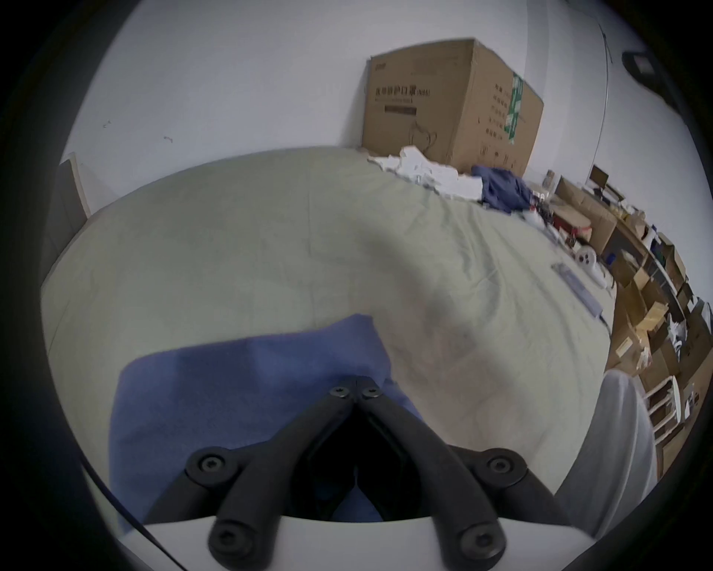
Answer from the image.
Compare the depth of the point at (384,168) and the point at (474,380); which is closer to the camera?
the point at (474,380)
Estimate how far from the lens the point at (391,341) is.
6.8 in
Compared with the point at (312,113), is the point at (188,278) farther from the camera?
nope
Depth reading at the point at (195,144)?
23.2 in
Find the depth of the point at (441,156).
21.0 in
